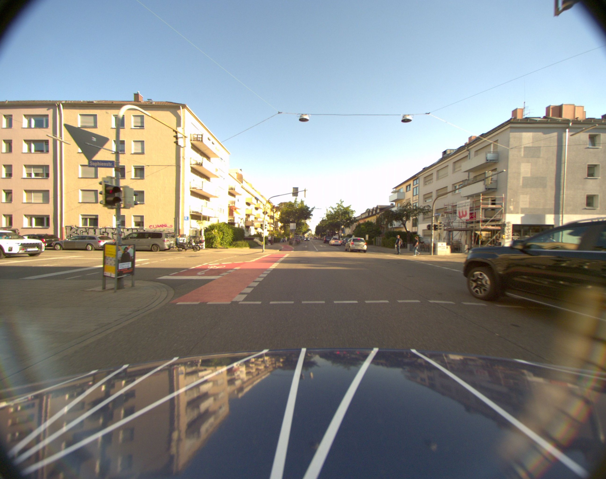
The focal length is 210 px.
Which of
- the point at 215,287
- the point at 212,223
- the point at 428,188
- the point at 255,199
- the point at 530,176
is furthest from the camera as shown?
the point at 255,199

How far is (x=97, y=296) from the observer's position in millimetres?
5724

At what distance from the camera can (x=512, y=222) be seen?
20023 mm

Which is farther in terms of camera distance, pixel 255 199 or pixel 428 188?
pixel 255 199

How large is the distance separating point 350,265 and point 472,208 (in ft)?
71.4

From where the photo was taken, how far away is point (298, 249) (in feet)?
93.5

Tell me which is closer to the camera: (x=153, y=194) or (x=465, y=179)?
(x=153, y=194)

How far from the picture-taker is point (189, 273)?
921 centimetres

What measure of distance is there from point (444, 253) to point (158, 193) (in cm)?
3015

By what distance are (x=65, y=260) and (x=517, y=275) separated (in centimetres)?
2062

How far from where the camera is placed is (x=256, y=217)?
57952mm

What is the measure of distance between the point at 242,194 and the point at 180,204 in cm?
1834

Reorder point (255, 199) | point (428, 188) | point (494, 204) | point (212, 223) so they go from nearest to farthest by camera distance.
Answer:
point (494, 204), point (212, 223), point (428, 188), point (255, 199)

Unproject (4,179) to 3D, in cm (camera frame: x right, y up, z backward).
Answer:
(-3328, 690, -2364)

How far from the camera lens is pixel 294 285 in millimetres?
6987

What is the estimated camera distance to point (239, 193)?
39.7m

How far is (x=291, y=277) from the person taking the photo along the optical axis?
8.15m

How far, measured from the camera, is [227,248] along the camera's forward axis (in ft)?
77.4

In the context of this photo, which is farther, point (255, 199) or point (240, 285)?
point (255, 199)

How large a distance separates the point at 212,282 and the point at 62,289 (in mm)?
4133

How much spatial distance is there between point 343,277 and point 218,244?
761 inches

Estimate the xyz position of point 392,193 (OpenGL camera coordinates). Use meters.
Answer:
(18.09, 9.83, -43.55)

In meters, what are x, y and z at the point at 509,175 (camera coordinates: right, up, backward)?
(19.24, 6.17, -19.93)
